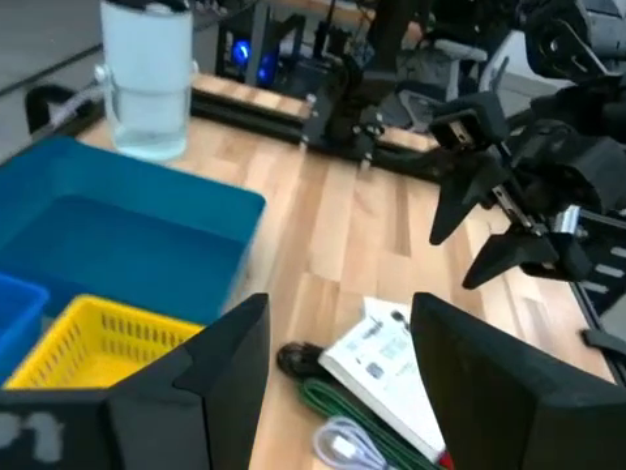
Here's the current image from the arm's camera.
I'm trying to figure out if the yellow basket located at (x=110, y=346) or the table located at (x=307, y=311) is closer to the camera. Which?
the yellow basket
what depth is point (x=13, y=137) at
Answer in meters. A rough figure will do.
1.98 m
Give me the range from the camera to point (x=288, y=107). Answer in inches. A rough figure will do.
32 in
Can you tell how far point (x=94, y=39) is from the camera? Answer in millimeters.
3142 mm
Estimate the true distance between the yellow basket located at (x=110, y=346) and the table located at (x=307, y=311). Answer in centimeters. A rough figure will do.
19 cm
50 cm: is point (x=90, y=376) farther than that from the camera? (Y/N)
N
